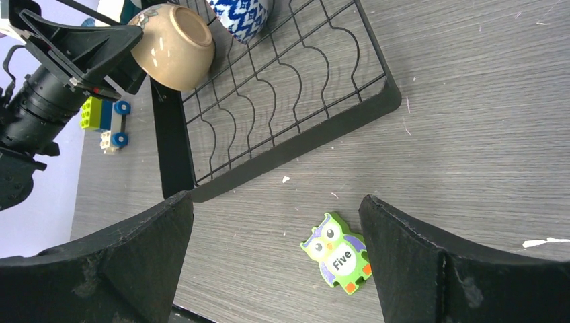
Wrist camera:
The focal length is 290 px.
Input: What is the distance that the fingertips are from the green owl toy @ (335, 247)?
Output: 15.3 centimetres
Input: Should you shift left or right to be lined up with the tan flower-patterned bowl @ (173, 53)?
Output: left
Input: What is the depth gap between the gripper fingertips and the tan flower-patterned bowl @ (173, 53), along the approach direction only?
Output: 24.7 centimetres
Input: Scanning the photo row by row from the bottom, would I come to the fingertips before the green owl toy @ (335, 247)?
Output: no
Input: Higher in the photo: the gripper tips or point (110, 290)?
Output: the gripper tips
